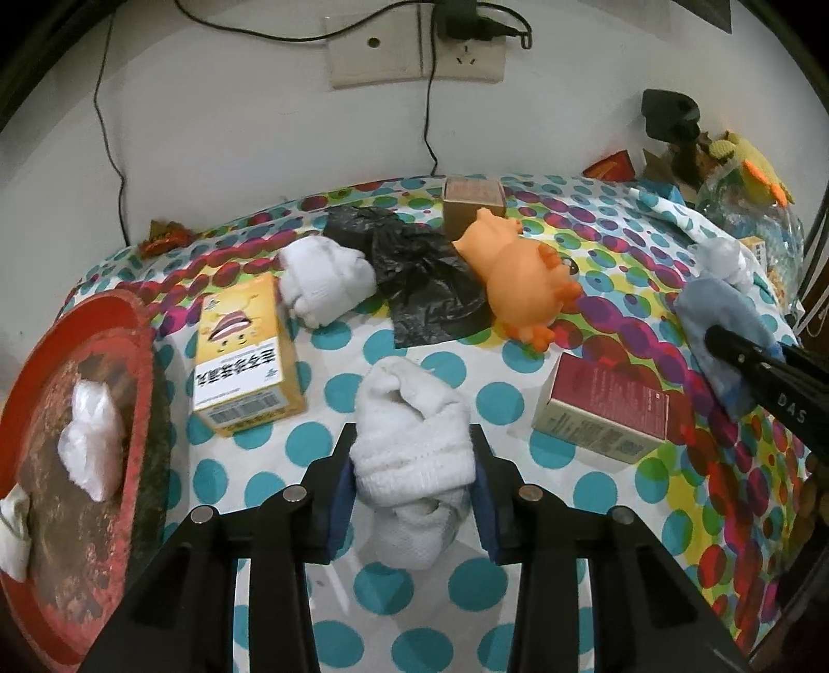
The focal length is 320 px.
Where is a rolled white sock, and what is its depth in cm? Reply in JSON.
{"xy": [409, 435], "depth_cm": 9.9}
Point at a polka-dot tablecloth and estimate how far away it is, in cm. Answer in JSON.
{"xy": [477, 595], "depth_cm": 10.0}
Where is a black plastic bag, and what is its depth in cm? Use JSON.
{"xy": [419, 279], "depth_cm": 17.9}
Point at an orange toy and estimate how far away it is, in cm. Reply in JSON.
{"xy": [524, 279], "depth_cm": 14.6}
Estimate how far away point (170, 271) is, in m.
0.245
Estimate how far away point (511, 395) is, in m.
0.156
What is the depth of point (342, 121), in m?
0.247
